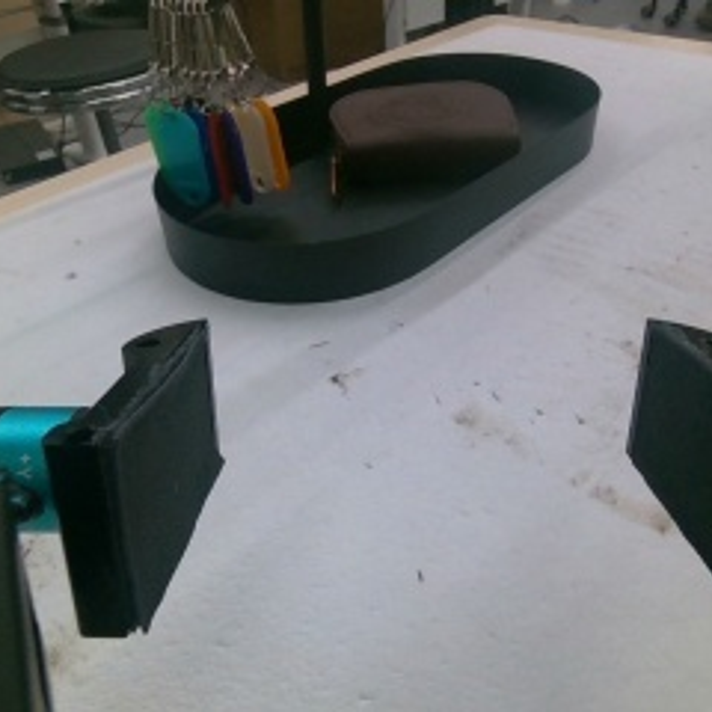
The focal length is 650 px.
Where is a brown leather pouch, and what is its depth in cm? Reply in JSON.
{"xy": [431, 132], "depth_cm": 35.7}
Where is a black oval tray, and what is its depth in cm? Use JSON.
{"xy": [295, 247], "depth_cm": 26.4}
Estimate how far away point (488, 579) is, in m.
0.18
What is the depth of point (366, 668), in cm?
16.0
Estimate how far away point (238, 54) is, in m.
0.29
